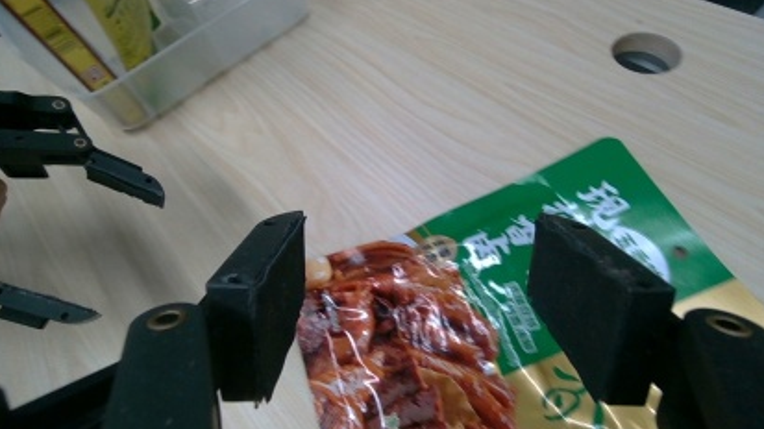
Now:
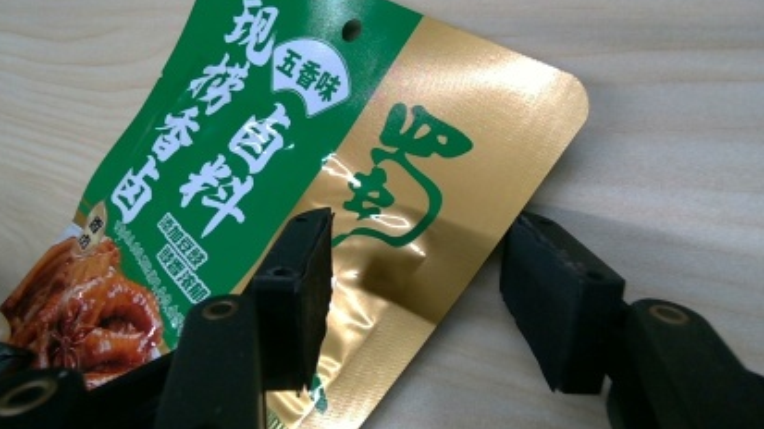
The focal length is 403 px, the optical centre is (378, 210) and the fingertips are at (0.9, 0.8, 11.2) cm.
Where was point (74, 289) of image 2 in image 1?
[415, 284]
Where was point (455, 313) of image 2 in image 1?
out of view
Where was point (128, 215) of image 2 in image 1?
[478, 263]
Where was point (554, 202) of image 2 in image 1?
out of view
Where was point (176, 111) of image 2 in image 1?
[529, 217]
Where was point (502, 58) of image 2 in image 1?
out of view
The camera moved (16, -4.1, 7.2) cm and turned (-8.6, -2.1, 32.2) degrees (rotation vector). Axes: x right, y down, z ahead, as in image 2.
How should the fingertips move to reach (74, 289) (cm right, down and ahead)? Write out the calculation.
In image 1: (415, 284)
Lens distortion: small
With the camera's turn undone = (415, 284) rotated by (8.6, 2.1, -32.2) degrees = (446, 191)
Shift in x = 446 − 74 = 372 px
Pixels from centre = 446 − 378 = 68 px
Depth = (focal length × move right − pixels from centre × move ahead) / shift = (403 × 16 − 68 × 7.2) / 372 = (6448 − 489.6) / 372 = 5958.4 / 372 = 16.0 cm
Right of the camera = (x − centre x) × depth / focal length = (74 − 378) × 16.0 / 403 = -12.1 cm
Down from the camera = (y − centre y) × depth / focal length = (289 − 210) × 16.0 / 403 = 3.1 cm
From the fingertips = (right, down, depth) − fingertips = (-12.1, 3.1, 16.0) − (0.9, 0.8, 11.2) = (-13.0, 2.3, 4.8) cm
Would the fingertips close on that exact spot? no
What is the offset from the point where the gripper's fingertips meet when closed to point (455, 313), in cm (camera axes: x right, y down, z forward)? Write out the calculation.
In image 1: out of view, so can't triangulate
Estimated depth ≈ 11.1 cm
Right of the camera = (x − centre x) × depth / focal length = (455 − 378) × 11.1 / 403 = 2.1 cm
Down from the camera = (y − centre y) × depth / focal length = (313 − 210) × 11.1 / 403 = 2.8 cm
From the fingertips = (right, down, depth) − fingertips = (2.1, 2.8, 11.1) − (0.9, 0.8, 11.2) = (1.2, 2.0, -0.1) cm
Would the fingertips close on that exact spot? no
